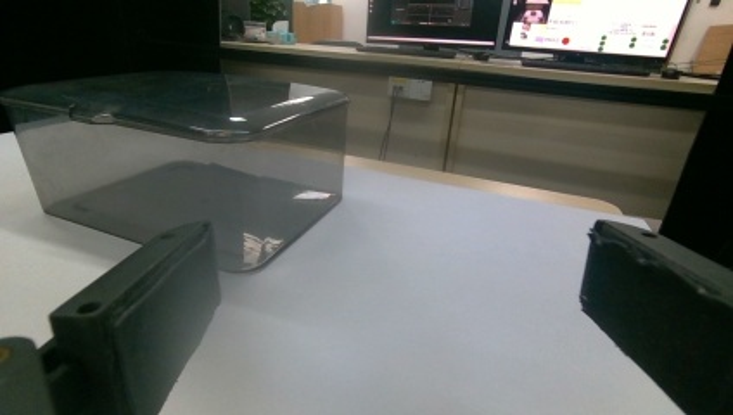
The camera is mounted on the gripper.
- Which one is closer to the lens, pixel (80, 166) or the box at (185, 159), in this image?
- the box at (185, 159)
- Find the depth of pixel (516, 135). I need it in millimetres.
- 1443 millimetres
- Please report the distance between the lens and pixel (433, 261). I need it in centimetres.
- 29 centimetres
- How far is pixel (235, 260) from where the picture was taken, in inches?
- 10 inches
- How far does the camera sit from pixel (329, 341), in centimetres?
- 21 centimetres
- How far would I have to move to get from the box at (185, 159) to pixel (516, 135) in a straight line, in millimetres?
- 1414 millimetres
